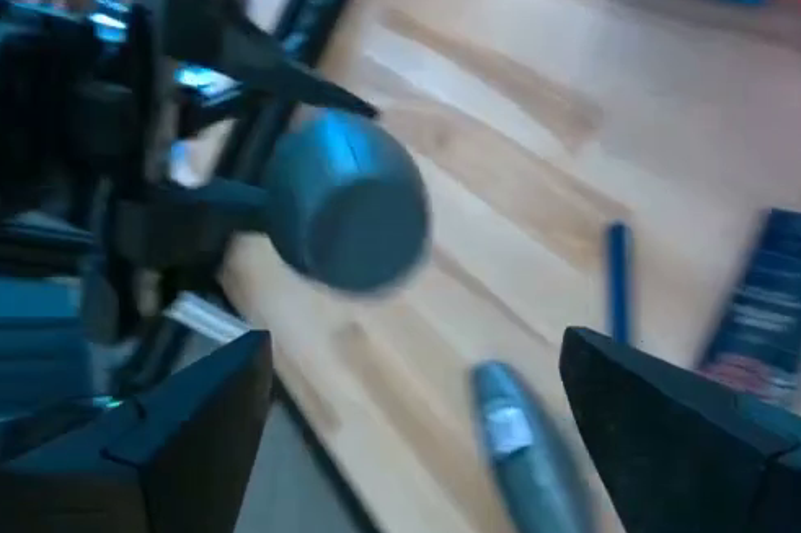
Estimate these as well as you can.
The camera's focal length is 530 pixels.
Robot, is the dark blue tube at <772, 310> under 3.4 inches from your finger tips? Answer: No
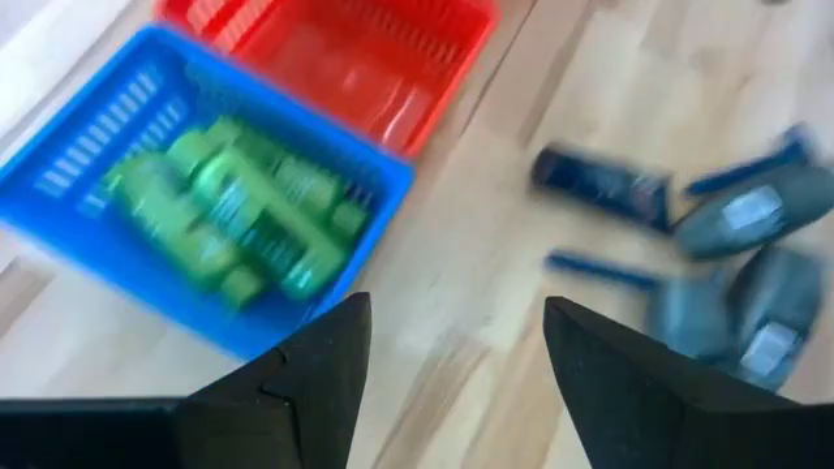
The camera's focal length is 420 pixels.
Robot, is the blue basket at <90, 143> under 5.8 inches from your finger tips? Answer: No
